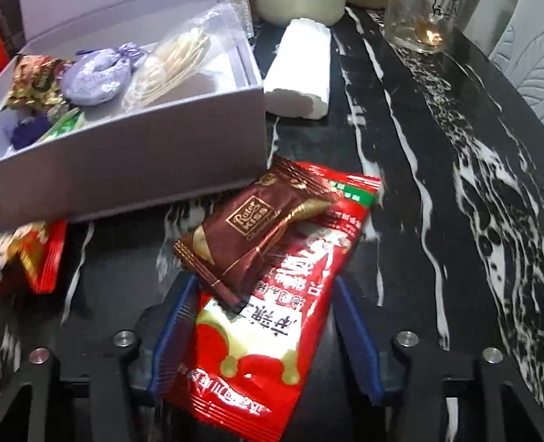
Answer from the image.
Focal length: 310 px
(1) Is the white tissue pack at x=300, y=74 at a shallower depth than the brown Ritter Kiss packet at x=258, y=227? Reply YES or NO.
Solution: NO
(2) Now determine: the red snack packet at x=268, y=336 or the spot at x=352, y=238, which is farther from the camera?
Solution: the spot at x=352, y=238
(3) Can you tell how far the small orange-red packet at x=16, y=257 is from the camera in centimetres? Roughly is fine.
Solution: about 10 centimeters
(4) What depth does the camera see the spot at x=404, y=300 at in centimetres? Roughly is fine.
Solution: about 12 centimeters
